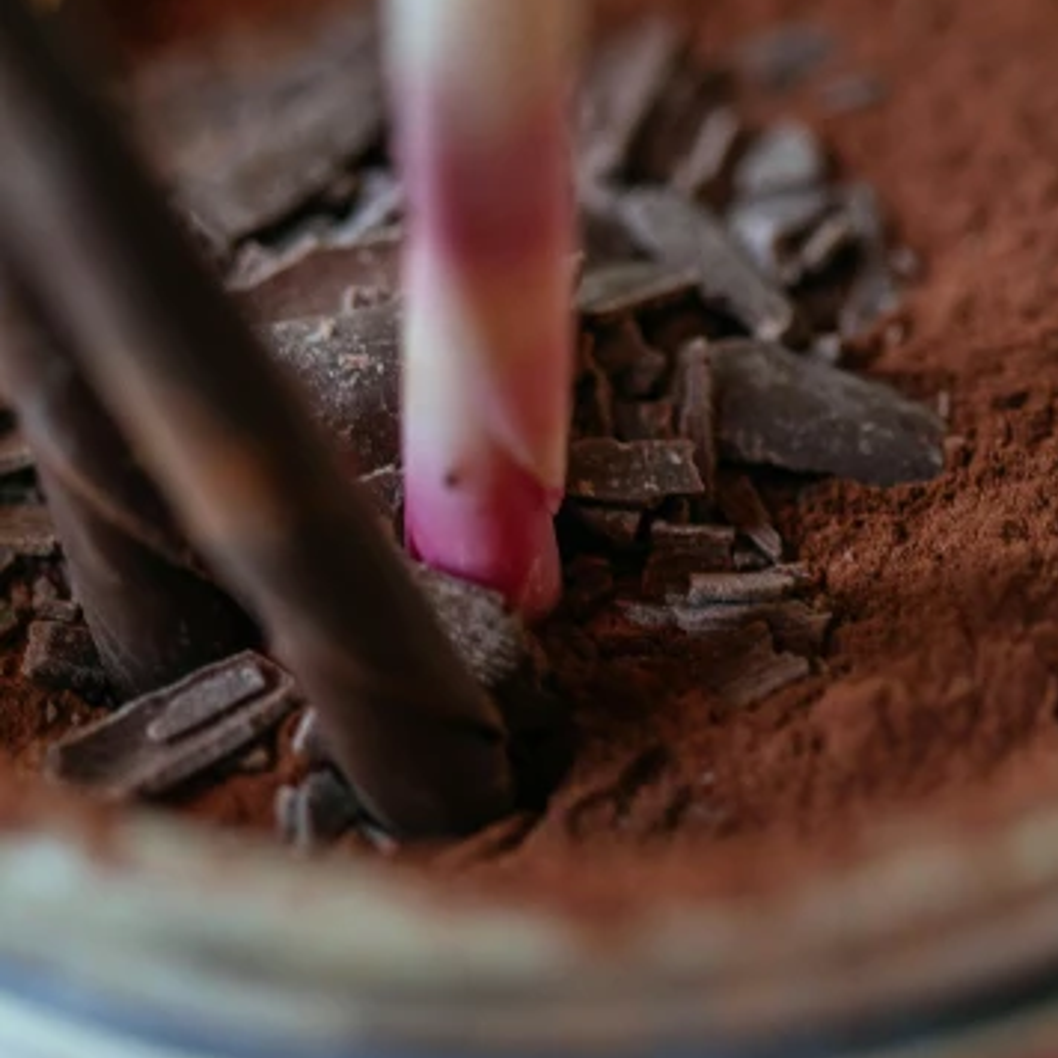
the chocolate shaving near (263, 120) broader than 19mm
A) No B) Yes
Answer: A
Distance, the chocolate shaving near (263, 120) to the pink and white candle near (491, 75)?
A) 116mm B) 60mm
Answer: B
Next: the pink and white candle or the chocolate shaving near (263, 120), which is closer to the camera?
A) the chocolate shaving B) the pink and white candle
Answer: B
